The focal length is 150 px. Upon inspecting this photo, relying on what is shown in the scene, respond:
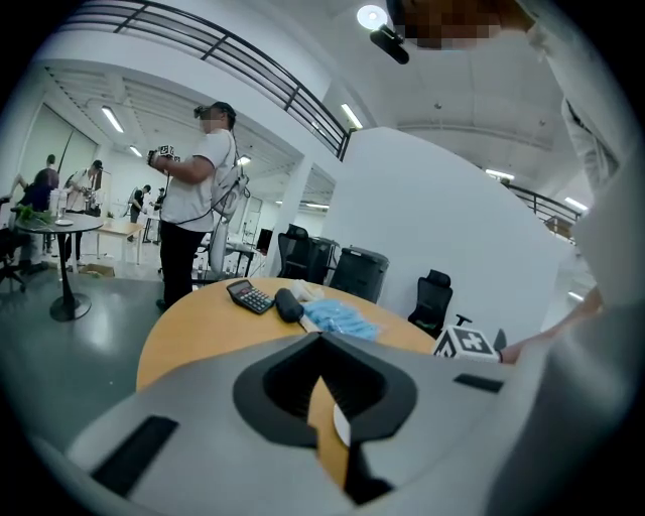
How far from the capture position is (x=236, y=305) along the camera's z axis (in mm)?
426

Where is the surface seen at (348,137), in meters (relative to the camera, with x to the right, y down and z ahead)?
(0.619, -2.897, 3.070)

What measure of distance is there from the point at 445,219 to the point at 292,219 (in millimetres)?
2408

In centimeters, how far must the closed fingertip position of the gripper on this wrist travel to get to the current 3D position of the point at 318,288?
57.7

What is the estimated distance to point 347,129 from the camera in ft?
10.32

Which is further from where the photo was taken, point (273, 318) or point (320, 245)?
point (320, 245)

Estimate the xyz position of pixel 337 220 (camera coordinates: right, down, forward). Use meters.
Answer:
(0.287, -0.738, 2.906)

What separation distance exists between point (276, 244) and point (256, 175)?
2877mm

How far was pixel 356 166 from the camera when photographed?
2.78 meters

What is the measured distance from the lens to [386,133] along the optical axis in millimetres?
2447

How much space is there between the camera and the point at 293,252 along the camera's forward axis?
201.9cm

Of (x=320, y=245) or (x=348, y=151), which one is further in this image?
(x=348, y=151)

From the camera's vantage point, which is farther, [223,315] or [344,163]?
[344,163]

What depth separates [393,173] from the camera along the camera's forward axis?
229.8cm

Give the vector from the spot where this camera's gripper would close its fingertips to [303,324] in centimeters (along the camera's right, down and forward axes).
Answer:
(-6.5, 14.9, 33.2)

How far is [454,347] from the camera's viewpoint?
13.9cm

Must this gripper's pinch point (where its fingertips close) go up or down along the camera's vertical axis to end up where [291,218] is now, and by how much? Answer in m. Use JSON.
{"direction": "up", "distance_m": 0.742}

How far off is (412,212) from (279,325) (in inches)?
94.41

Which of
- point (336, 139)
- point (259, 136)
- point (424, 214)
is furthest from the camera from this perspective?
point (336, 139)

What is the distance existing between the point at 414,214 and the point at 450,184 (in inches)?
29.55

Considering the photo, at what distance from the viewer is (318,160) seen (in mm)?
2601

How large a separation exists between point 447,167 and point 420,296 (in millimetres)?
2046

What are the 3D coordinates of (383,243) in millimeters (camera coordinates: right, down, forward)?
(955, -228, 2278)

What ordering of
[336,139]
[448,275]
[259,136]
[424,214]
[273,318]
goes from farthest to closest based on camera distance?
[336,139] → [259,136] → [424,214] → [448,275] → [273,318]

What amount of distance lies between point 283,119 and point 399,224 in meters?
2.45

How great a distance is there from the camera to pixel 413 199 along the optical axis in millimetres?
2070

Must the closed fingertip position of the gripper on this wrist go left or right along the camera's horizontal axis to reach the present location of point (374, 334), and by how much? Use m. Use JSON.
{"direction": "right", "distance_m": 0.171}
